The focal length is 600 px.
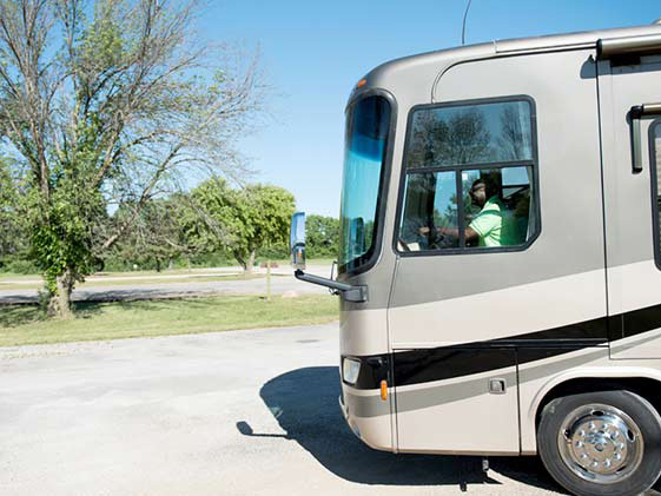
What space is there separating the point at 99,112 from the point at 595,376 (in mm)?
16564

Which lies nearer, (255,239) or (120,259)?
(120,259)

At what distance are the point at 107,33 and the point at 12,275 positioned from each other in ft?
185

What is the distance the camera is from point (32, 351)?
39.0ft

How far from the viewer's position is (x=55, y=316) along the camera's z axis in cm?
1869

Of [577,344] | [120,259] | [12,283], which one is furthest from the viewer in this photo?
[12,283]

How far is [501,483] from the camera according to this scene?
4.63 m

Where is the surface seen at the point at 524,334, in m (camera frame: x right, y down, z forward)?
(1.33, 0.59, 4.20)

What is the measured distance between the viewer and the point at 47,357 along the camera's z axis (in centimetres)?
1124

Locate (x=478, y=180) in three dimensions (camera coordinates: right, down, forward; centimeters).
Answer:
(106, -48, 435)

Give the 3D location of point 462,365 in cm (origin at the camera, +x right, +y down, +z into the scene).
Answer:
(92, 83, 425)

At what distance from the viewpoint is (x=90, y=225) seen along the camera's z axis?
53.9ft

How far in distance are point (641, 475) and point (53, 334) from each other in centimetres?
1451

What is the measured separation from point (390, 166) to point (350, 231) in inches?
24.6

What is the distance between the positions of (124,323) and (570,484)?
15.3 m

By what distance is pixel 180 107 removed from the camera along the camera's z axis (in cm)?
1802

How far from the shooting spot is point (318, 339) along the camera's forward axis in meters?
12.6

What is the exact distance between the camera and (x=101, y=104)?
57.3 feet

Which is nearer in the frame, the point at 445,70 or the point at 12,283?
the point at 445,70

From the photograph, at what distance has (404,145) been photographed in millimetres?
4374

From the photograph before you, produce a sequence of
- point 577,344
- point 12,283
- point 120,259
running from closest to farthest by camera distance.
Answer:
point 577,344
point 120,259
point 12,283

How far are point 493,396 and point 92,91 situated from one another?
1638 centimetres

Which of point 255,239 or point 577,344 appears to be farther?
point 255,239
